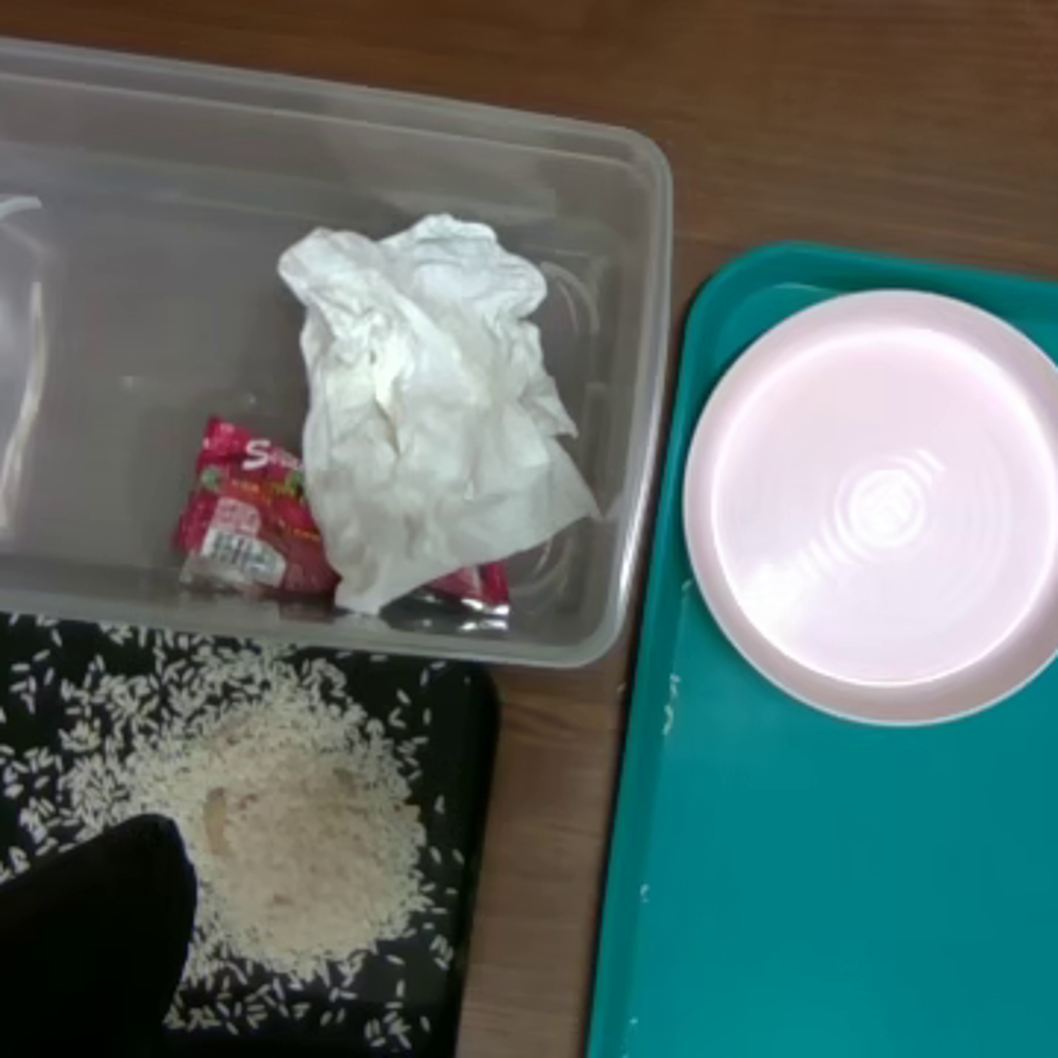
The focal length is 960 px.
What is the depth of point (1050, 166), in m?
0.446
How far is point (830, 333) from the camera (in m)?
0.419
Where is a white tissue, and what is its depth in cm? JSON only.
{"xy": [445, 486], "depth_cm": 37.6}
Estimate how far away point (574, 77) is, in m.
0.433
